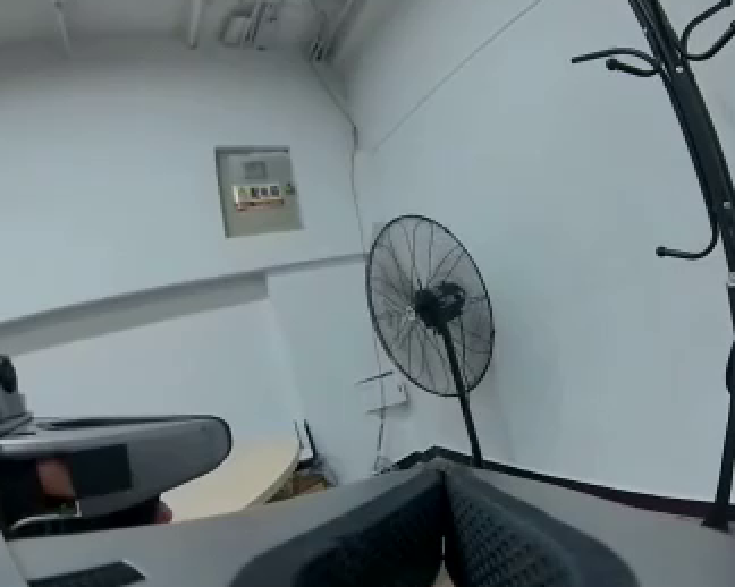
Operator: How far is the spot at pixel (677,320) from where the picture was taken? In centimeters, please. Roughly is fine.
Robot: 88 centimeters
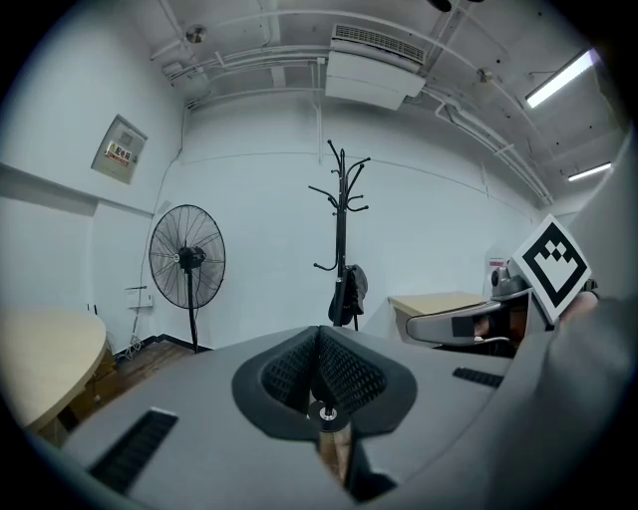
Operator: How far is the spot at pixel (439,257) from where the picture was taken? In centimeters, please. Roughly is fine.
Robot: 147 centimeters
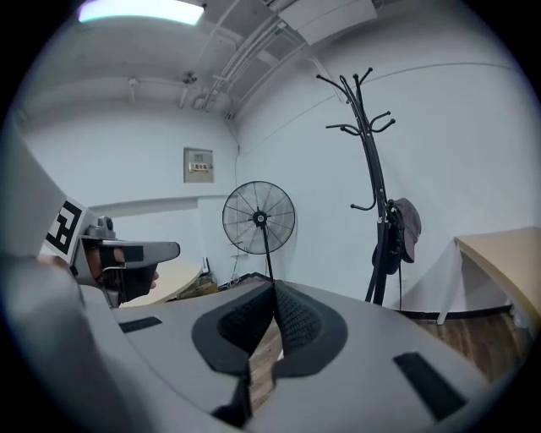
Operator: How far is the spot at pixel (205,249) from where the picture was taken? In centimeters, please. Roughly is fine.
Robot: 188 centimeters
